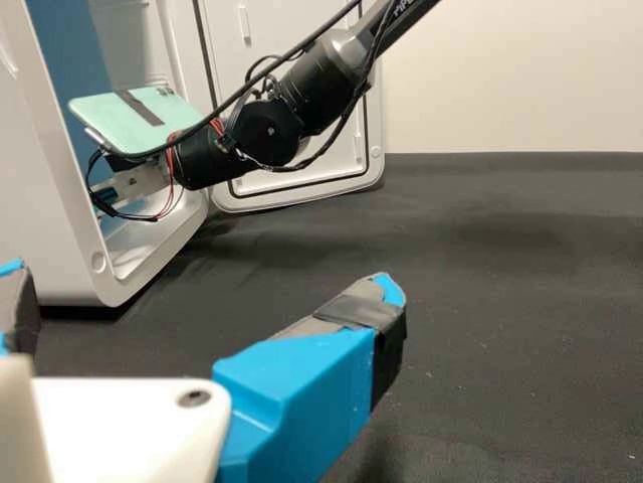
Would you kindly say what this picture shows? The picture shows a robotic arm reaching into an open white container on a black surface, seen from behind another gripper.
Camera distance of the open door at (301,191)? 66.4 cm.
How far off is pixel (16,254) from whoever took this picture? 38.7 cm.
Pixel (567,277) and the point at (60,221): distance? 44.5 cm.
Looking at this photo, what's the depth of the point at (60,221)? 36.7 cm.
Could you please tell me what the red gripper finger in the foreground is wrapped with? The finger is blue, wrapped with dark tape.
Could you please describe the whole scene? A black robotic arm with cables and a mint-green phone-like panel attached reaches into a white box-like appliance whose door is open. In the foreground, blue gripper fingers wrapped with dark tape extend from a white part. Everything sits on a black cloth-like surface in front of a pale wall.
